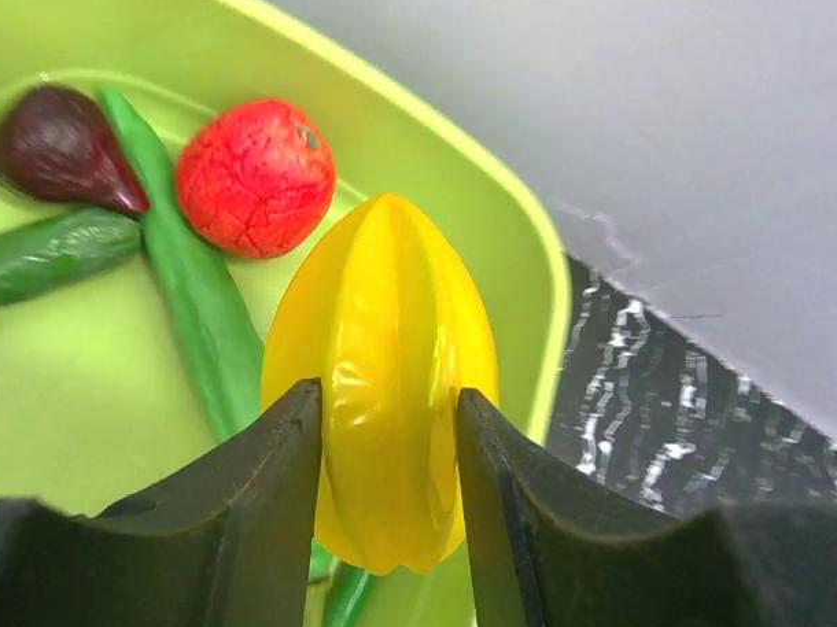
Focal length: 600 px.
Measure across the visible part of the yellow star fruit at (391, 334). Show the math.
True size ≈ 8.8 cm
Endpoints: (337, 557), (421, 212)
Size in pixels = √((421 − 337)² + (557 − 212)²) = 355 px
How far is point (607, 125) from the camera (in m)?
0.29
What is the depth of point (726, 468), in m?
0.39
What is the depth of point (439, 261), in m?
0.14
